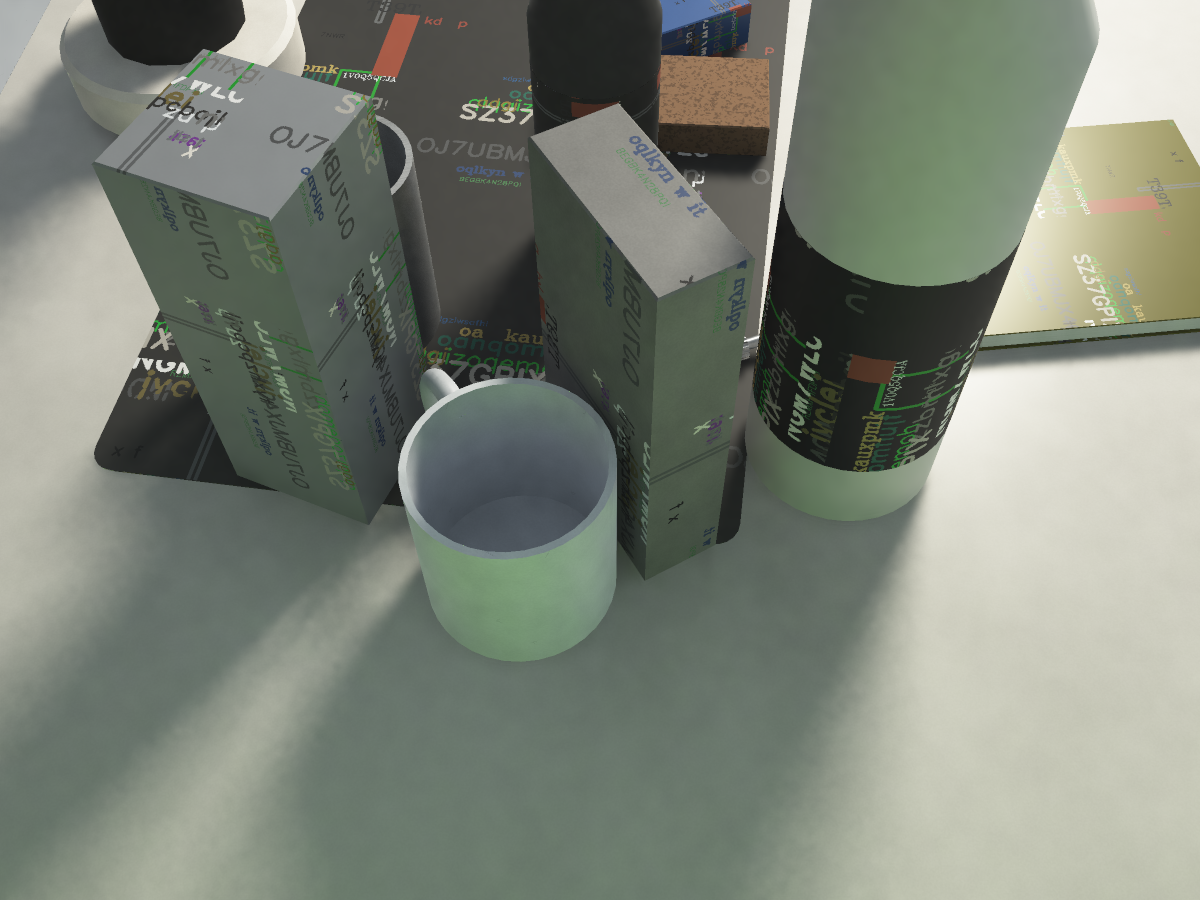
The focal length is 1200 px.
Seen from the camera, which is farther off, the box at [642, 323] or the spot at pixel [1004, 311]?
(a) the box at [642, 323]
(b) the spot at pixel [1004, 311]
b
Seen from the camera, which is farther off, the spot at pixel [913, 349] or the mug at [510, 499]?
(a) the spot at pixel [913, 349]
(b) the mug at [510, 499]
b
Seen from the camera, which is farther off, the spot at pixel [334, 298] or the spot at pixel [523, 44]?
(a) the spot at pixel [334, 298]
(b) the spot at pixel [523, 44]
b
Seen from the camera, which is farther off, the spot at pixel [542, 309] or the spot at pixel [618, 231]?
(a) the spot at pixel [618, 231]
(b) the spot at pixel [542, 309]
b
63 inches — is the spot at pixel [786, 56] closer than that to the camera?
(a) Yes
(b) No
a
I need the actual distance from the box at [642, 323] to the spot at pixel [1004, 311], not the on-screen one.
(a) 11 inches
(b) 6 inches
a
